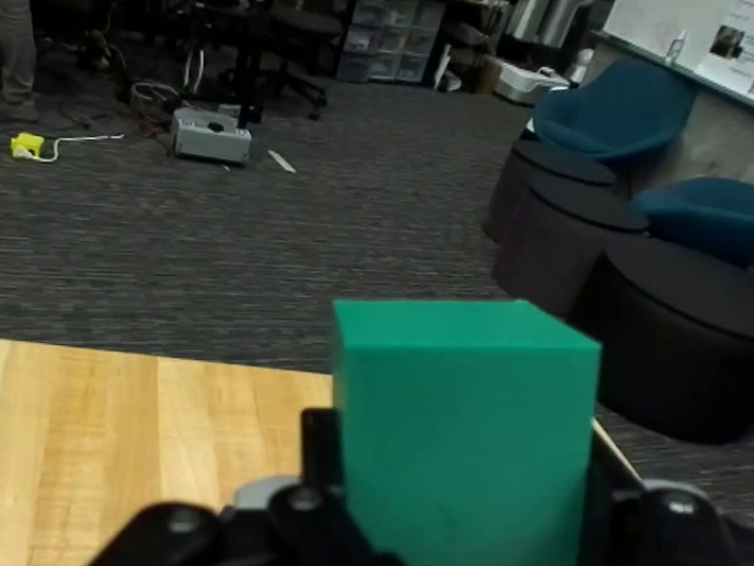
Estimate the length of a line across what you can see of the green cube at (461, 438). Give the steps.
Actual span ≈ 4.6 cm
Edges: (339, 438), (592, 438)
Span in the image = 592 − 339 = 253 px
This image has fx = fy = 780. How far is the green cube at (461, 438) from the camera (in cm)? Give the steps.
Distance from the camera = focal length × actual span ÷ span in the image = 780 × 4.6 ÷ 253 = 14.2 cm
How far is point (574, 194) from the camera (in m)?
2.851
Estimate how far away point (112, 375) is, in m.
0.407
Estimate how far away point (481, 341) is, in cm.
13.9
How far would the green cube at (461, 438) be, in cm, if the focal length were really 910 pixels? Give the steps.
Distance from the camera = focal length × actual span ÷ span in the image = 910 × 4.6 ÷ 253 = 16.5 cm
